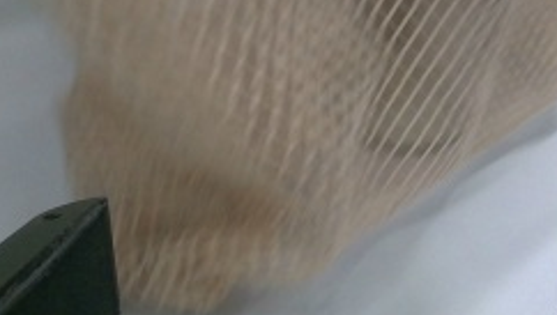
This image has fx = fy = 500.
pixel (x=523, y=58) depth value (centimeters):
21
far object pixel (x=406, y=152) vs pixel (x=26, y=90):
pixel (x=26, y=90)
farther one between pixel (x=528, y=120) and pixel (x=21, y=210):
pixel (x=528, y=120)
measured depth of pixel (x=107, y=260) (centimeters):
9
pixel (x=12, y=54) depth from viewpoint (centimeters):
25
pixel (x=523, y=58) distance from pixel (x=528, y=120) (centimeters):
3
